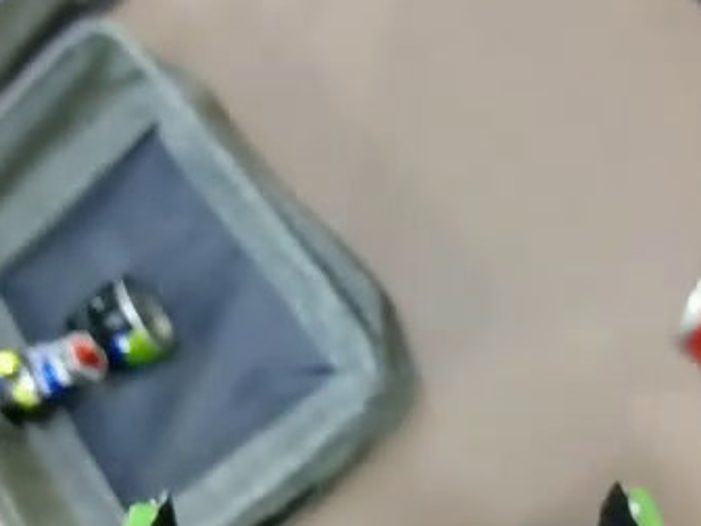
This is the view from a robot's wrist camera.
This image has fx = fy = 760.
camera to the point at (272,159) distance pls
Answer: I'd say 458 mm.
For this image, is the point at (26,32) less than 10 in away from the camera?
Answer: nope
